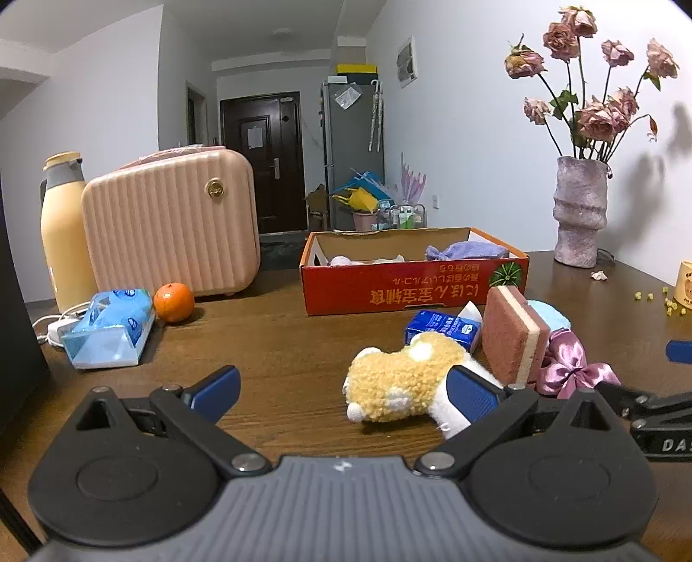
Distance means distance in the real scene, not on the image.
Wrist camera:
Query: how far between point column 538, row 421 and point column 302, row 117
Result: Measured in 3D, the distance from point column 538, row 421 to point column 302, row 117 is 490.1 cm.
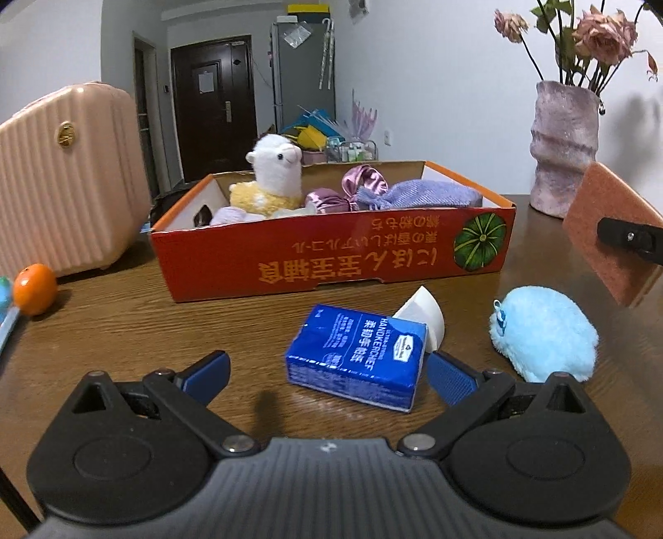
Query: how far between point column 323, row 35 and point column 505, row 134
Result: Measured in 3D, the distance from point column 323, row 35 to point column 505, row 134 is 232.6 cm.
